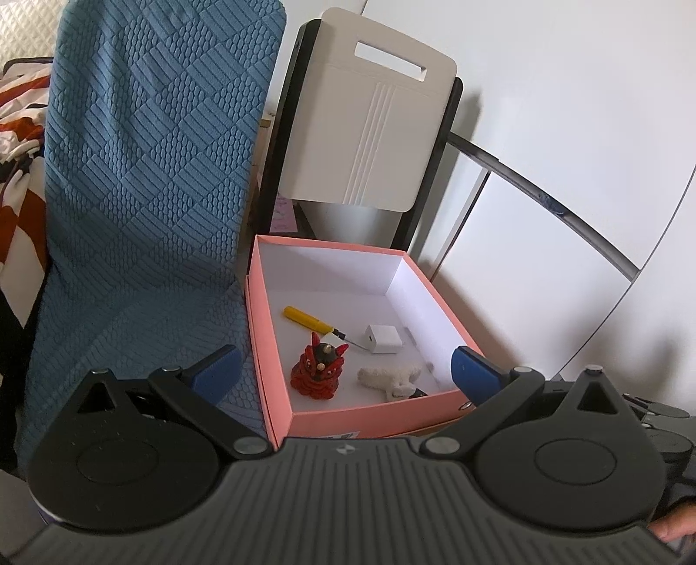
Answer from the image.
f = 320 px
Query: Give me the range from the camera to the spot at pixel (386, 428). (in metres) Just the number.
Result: 0.418
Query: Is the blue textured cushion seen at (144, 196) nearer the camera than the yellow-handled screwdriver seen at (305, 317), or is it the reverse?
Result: blue textured cushion
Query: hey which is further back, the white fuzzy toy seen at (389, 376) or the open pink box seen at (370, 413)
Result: white fuzzy toy
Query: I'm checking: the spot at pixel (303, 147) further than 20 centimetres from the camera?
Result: yes
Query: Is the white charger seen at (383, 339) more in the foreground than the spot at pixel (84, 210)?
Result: no
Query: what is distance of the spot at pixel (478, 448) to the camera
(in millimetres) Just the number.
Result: 62
